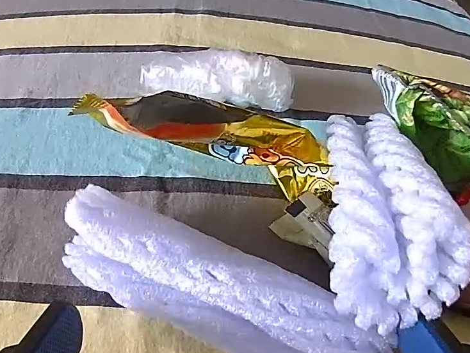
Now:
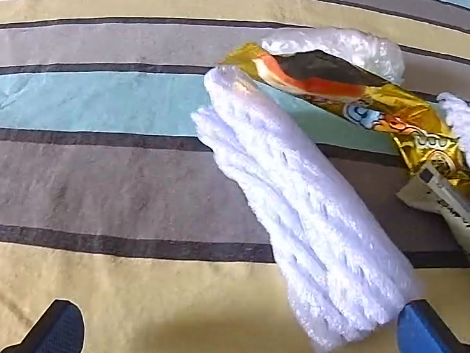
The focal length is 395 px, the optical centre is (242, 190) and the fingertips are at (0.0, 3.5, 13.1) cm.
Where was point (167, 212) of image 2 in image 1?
[31, 253]
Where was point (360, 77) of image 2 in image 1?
[222, 112]
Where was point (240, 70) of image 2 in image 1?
[92, 117]
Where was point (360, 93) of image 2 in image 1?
[219, 132]
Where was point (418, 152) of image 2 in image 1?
[298, 181]
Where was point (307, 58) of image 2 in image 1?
[160, 98]
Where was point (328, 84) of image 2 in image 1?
[179, 128]
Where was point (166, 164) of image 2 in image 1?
[35, 204]
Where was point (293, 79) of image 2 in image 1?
[139, 125]
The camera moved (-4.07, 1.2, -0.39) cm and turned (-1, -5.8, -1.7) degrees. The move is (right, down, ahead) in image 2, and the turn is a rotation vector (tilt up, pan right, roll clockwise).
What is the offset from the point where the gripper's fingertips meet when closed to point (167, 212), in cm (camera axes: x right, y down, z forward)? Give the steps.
Match in image 1: (31, 253)
Lens distortion: too large to triangulate
Estimated depth ≈ 14.9 cm
Right of the camera = (x - centre x) · depth / focal length = (167 - 242) · 14.9 / 395 = -2.8 cm
Down from the camera = (y - centre y) · depth / focal length = (212 - 190) · 14.9 / 395 = 0.8 cm
From the fingertips = (right, down, depth) - fingertips = (-2.8, 0.8, 14.9) - (0.0, 3.5, 13.1) = (-2.8, -2.7, 1.8) cm
Between the fingers? no
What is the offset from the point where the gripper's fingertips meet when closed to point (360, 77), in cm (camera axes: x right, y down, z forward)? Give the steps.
Match in image 1: (222, 112)
Lens distortion: too large to triangulate
Estimated depth ≈ 14.3 cm
Right of the camera ≈ 4.6 cm
Down from the camera ≈ -4.4 cm
From the fingertips = (right, down, depth) - fingertips = (4.6, -4.4, 14.3) - (0.0, 3.5, 13.1) = (4.6, -7.9, 1.2) cm
Between the fingers? no
